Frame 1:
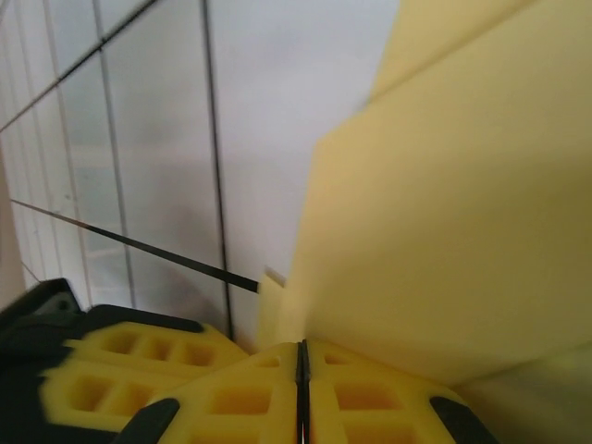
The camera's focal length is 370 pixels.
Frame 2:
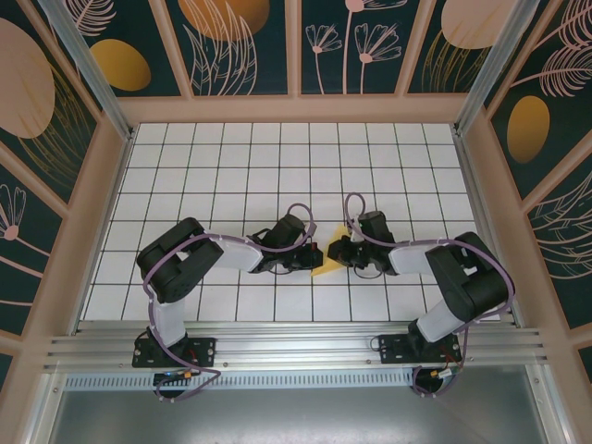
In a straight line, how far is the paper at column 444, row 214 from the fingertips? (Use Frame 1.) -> 5.2 cm
